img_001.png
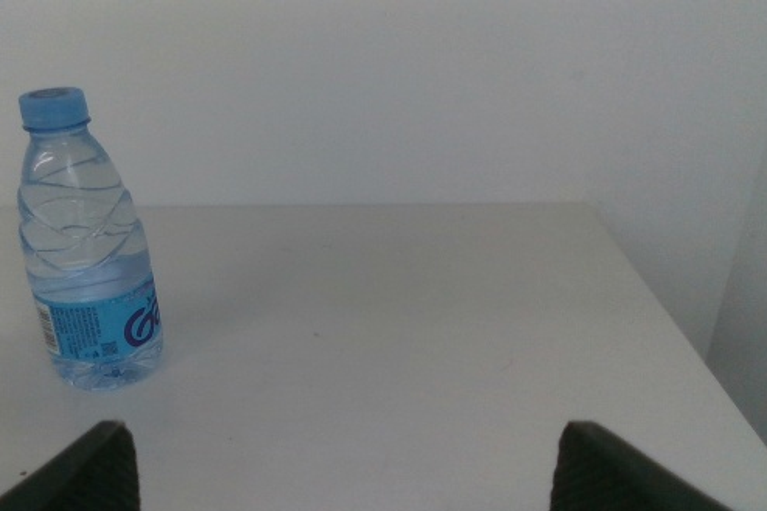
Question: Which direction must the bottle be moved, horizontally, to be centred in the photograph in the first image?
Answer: right

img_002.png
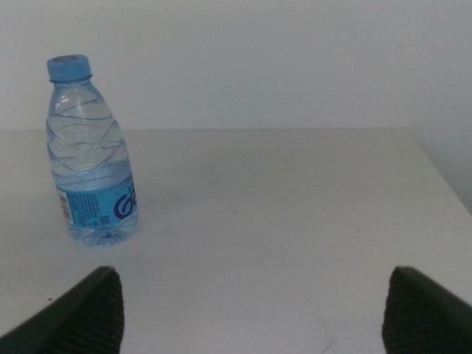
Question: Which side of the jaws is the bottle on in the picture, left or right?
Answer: left

